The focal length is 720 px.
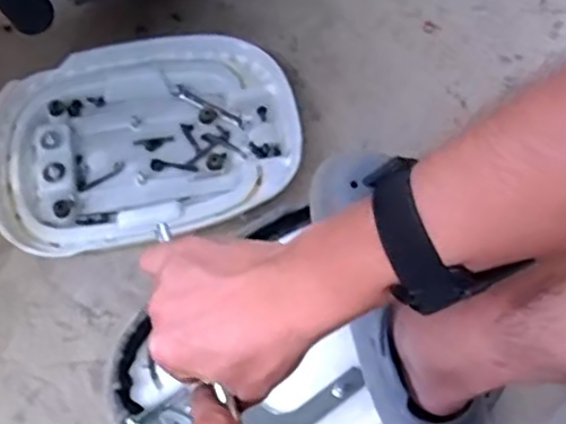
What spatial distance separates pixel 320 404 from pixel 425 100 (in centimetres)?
40.8

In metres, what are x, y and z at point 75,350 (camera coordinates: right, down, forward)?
(-0.219, 0.146, 0.755)

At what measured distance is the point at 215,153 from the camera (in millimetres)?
847

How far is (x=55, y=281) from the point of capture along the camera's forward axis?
0.781 m

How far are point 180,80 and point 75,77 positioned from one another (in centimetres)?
12.8

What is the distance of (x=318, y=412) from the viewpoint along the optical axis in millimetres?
669

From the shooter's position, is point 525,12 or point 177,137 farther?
point 525,12

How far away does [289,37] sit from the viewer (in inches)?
37.04

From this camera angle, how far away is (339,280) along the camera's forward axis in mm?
336

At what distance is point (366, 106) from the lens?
0.881 meters

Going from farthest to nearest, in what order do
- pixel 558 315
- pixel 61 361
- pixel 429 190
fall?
1. pixel 61 361
2. pixel 558 315
3. pixel 429 190

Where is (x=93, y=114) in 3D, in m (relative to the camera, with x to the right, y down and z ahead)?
(-0.232, -0.120, 0.876)

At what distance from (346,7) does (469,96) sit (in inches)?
7.91

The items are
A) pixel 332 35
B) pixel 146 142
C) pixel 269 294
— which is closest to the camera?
pixel 269 294

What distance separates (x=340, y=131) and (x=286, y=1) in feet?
0.684

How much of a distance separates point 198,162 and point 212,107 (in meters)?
0.078

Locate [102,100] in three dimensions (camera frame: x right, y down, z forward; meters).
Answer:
(-0.222, -0.137, 0.882)

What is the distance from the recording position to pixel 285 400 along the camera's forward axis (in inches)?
27.23

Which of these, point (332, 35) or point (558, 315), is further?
point (332, 35)

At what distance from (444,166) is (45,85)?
680 millimetres

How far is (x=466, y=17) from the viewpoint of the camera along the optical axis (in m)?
0.963

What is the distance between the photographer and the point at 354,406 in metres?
0.661

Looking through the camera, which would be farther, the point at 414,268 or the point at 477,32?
the point at 477,32
